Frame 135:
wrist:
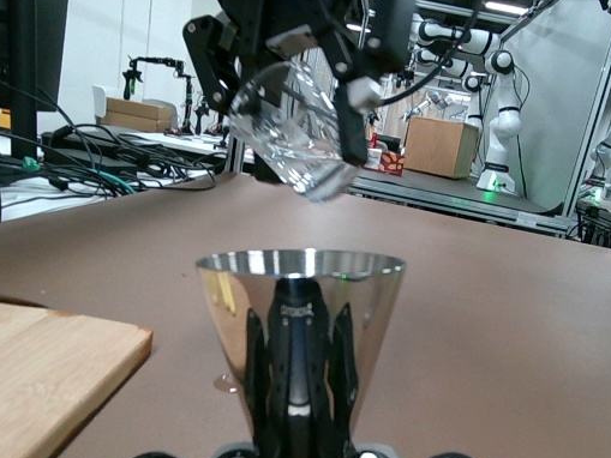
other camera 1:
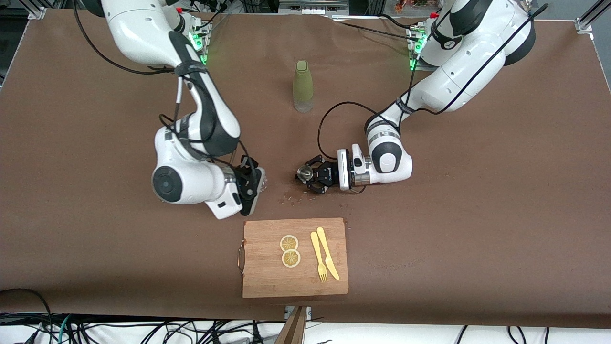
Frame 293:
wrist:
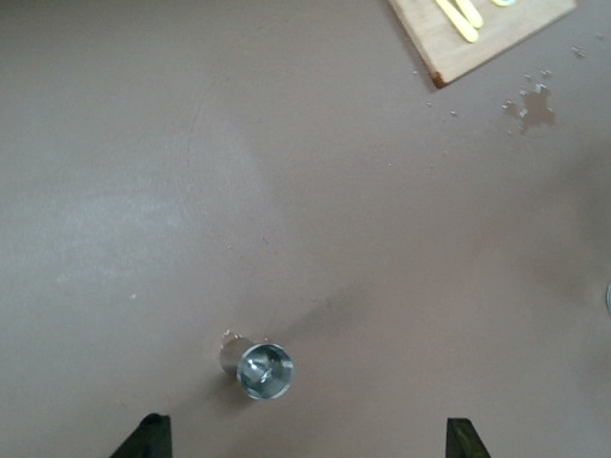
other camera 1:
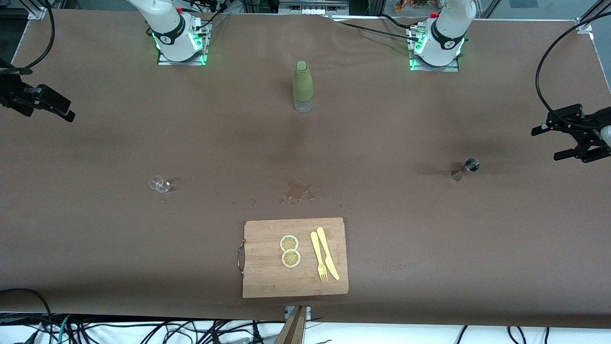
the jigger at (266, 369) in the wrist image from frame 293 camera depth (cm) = 41.2
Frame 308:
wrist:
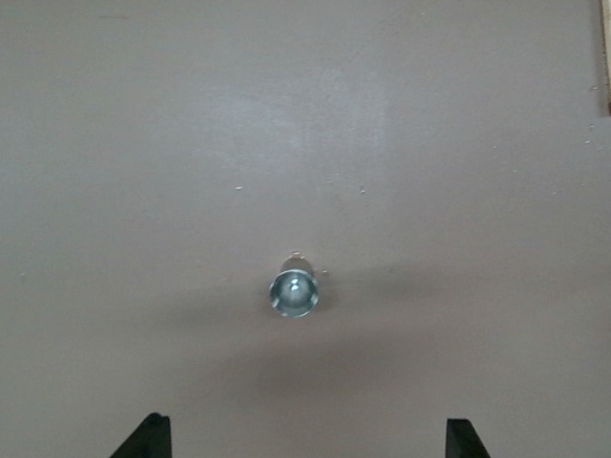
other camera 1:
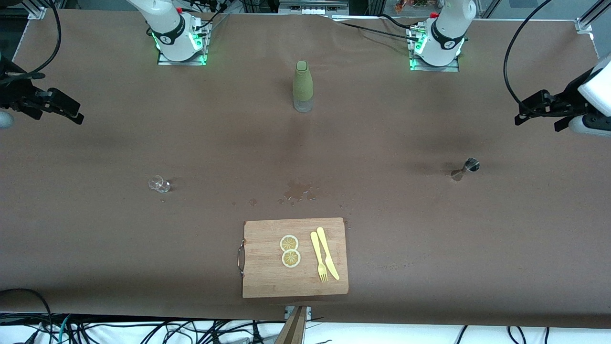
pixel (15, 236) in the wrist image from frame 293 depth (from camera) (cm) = 45.3
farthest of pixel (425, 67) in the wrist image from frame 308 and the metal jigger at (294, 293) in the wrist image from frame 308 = pixel (425, 67) in the wrist image from frame 308
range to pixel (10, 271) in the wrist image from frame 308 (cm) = 57.9
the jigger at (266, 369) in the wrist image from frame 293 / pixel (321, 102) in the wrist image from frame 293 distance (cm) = 33.0
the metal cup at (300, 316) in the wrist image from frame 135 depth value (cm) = 10.0
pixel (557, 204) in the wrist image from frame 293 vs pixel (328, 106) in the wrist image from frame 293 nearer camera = pixel (328, 106) in the wrist image from frame 293
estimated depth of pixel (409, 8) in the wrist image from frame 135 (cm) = 29.1
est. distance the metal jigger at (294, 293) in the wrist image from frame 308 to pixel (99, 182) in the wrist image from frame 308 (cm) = 27.8
